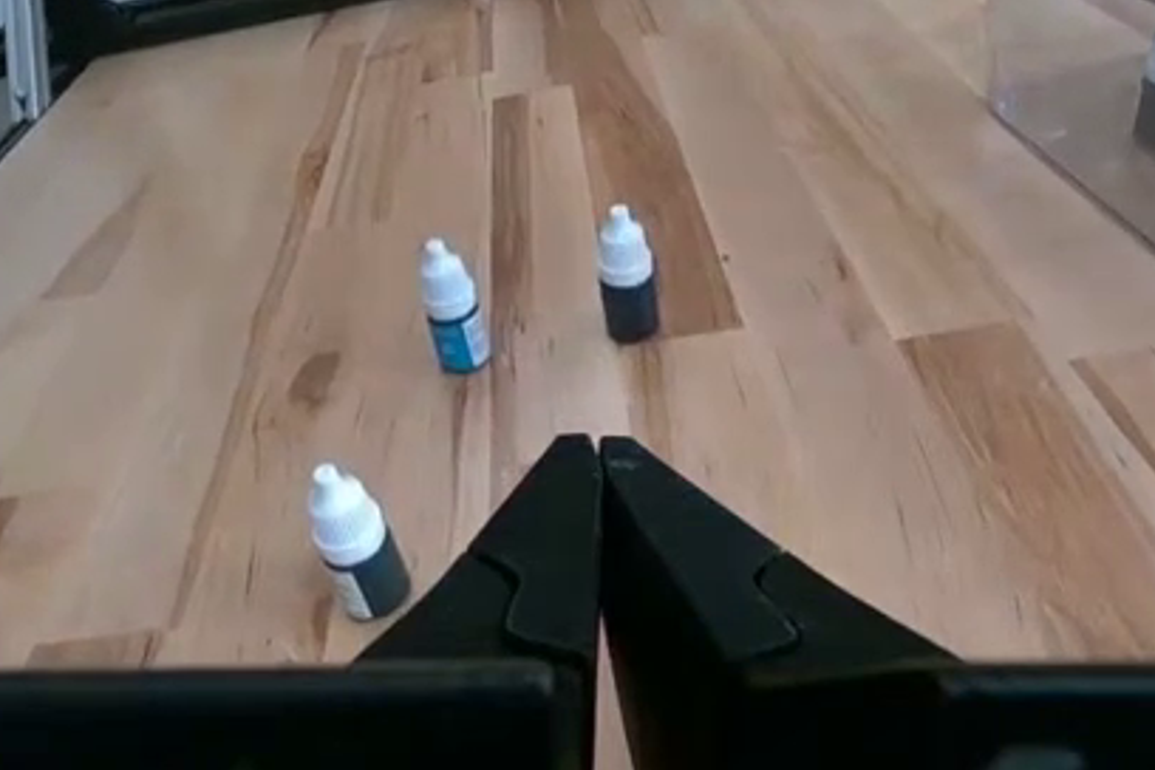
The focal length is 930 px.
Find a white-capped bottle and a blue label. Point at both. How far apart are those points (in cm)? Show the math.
White-capped bottle: at (448, 284), depth ≈ 30.7 cm
Blue label: at (460, 338), depth ≈ 31.8 cm
Difference across the image ≈ 1.8 cm
Depth difference = 31.8 - 30.7 = 1.1 cm
Total distance = sqrt(difference across the image^2 + depth difference^2) = sqrt(1.8^2 + 1.1^2) = 2.1 cm
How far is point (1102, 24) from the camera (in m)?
0.328
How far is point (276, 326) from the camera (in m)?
0.373
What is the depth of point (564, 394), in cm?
30.6
